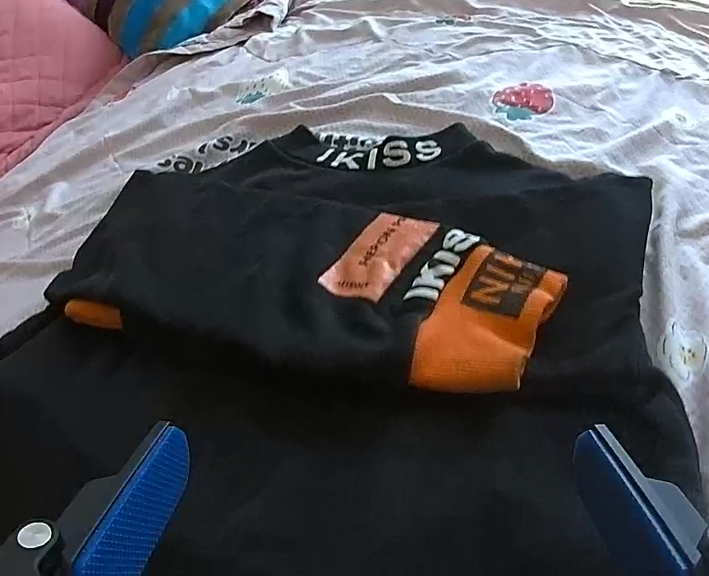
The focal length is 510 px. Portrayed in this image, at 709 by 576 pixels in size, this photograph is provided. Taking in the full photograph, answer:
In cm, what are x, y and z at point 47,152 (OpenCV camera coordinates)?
(-41.4, -18.1, 56.8)

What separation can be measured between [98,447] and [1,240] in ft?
1.185

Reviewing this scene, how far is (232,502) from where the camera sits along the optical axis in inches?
7.42

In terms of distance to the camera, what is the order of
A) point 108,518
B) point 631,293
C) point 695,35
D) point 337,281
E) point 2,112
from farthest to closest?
point 2,112 → point 695,35 → point 337,281 → point 631,293 → point 108,518

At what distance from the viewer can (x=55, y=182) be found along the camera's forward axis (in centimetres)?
50.2

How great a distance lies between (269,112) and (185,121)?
131 mm

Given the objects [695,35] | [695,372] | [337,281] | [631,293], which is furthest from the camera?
[695,35]

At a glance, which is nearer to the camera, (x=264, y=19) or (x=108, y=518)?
(x=108, y=518)

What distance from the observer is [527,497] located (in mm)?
169

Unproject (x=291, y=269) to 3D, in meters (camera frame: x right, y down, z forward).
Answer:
(-0.036, -0.010, 0.285)

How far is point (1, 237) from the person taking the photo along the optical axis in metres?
0.440

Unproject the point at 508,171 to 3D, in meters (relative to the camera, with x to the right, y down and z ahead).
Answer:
(0.108, -0.083, 0.337)

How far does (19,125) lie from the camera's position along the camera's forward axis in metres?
0.637

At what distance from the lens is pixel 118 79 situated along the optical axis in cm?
68.1

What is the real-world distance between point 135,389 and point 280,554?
0.125m

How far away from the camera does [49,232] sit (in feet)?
1.378

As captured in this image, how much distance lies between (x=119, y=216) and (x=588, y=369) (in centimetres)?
34.6

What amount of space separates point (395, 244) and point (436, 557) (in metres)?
0.175

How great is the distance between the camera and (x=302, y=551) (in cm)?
16.6

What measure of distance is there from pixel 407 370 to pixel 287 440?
0.061 meters

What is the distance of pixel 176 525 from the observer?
0.178 metres

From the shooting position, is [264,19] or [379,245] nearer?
[379,245]

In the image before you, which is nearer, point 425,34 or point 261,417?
point 261,417
